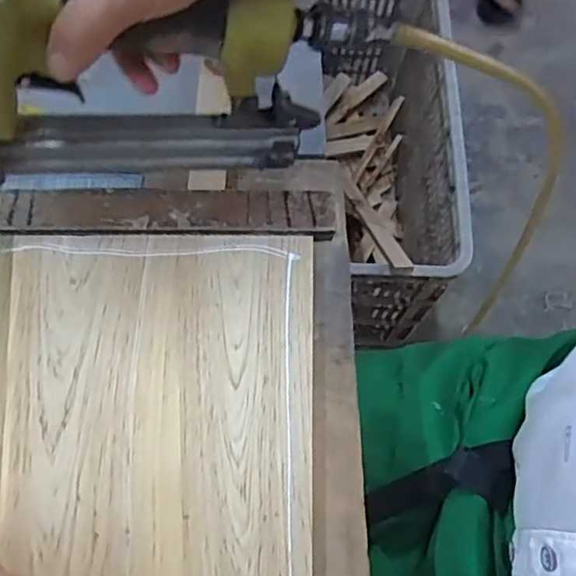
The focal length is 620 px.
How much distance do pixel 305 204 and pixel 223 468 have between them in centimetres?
20.1

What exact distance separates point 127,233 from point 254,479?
0.647 feet

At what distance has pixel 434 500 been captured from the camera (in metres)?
0.461

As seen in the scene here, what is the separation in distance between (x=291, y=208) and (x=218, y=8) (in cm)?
16.3

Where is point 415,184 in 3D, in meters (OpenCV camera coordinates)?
(0.223, -0.173, 1.156)

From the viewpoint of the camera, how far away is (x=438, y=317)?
1.237 meters

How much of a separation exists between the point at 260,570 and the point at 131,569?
0.077 m

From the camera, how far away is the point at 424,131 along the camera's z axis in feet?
3.702

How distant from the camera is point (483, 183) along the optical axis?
1346 mm

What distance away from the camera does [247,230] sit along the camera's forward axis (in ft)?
1.496

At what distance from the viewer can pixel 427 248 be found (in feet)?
3.512

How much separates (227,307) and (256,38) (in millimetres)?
171

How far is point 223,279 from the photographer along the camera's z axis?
441 mm

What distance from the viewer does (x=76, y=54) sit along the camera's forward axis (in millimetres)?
310

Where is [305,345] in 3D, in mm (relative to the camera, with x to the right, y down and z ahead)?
(11, 43, 428)

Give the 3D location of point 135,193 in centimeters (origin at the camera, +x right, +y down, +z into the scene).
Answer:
(-11.1, -6.5, 45.6)

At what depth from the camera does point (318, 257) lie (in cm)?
46.3

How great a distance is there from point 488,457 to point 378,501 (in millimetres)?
95

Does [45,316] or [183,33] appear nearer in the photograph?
[183,33]
